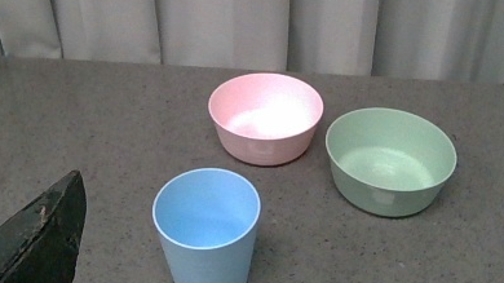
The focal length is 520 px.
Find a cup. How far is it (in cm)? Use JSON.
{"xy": [207, 211], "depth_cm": 41.1}
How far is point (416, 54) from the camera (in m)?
0.697
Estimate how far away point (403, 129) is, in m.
0.526
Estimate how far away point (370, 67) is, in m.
0.696
